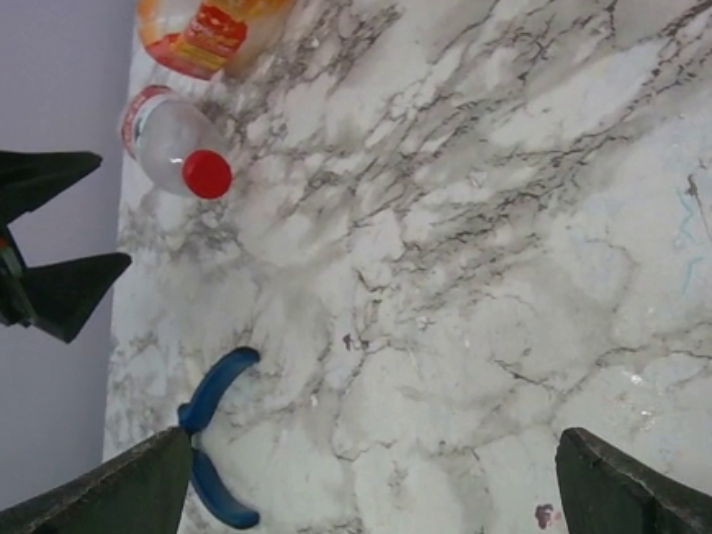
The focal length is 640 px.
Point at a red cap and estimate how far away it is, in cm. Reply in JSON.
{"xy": [207, 174], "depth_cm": 43.5}
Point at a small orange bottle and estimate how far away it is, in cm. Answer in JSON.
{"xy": [211, 15], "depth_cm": 41.0}
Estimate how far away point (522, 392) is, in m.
0.24
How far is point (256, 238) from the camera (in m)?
0.45
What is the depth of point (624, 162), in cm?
21.6
